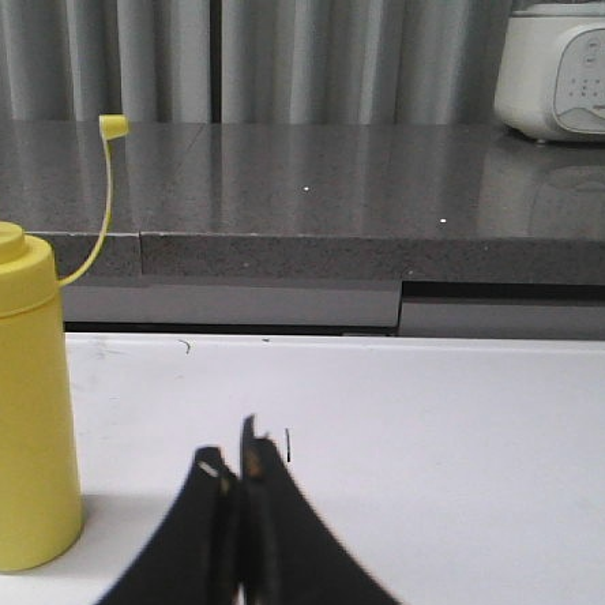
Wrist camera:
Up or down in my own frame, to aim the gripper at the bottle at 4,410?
down
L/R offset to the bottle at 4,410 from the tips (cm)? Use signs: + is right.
-10.6
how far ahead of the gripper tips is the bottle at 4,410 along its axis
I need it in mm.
176
